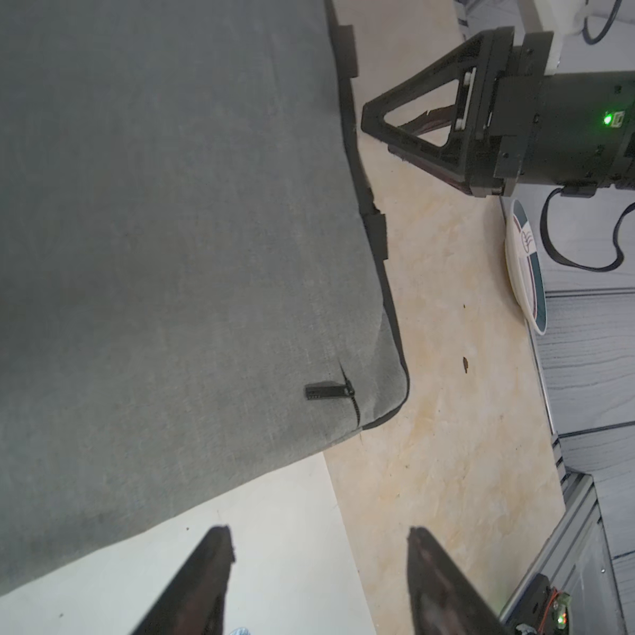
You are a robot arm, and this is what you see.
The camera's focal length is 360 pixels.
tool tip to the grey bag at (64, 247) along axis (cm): 9
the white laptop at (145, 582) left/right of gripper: left
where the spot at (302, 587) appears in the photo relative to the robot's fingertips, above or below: below
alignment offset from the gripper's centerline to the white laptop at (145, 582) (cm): left by 9 and down by 12
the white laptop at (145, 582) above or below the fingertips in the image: below
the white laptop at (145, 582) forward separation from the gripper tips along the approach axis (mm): 55
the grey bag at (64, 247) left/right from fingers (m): left by 0.11
